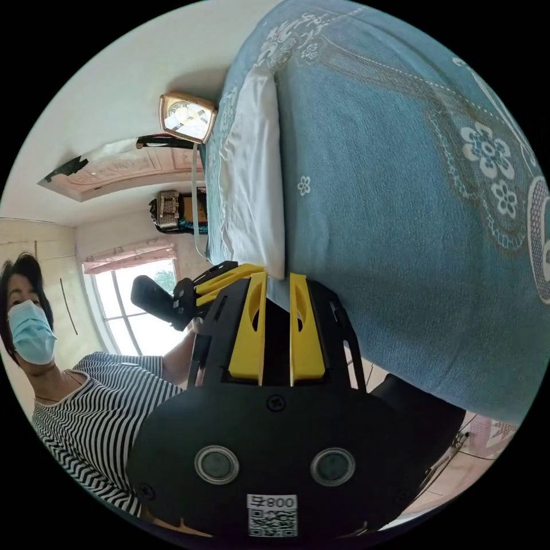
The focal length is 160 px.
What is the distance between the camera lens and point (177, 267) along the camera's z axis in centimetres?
316.5

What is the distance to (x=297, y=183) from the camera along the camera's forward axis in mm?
192

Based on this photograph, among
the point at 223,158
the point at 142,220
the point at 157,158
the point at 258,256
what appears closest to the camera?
the point at 258,256

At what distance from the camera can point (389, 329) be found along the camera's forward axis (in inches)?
4.36

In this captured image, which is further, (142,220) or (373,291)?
(142,220)

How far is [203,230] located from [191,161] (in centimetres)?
135.1

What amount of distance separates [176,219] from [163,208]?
0.291m

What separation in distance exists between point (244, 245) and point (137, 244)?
11.941 ft

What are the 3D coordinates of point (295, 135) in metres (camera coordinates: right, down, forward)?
(0.026, -0.195, 0.165)

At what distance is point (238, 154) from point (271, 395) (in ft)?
1.591

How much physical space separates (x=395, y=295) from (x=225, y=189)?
0.488 metres

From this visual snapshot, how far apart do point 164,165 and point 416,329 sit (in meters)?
2.556

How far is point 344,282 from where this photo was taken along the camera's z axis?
15.2cm

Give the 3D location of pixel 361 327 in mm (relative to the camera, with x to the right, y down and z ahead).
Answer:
(81, 47, 136)

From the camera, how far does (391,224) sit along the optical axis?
9.9 centimetres

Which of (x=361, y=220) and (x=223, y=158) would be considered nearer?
(x=361, y=220)

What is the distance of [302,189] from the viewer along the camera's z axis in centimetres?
18.6

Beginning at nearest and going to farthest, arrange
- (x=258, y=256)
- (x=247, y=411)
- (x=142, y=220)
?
(x=247, y=411), (x=258, y=256), (x=142, y=220)

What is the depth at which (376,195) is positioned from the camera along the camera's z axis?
103mm

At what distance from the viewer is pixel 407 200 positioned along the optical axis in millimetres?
82

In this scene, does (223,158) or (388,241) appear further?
(223,158)

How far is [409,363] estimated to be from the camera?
92 mm

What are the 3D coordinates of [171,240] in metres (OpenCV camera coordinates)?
(-2.249, -0.805, 2.933)
